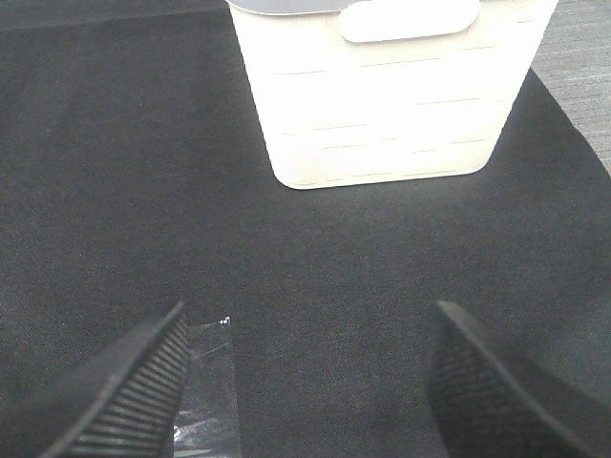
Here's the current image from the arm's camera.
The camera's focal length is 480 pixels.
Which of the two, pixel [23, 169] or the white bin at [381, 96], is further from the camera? pixel [23, 169]
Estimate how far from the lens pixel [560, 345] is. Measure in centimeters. 35.8
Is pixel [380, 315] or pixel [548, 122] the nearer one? pixel [380, 315]
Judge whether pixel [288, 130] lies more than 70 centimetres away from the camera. No
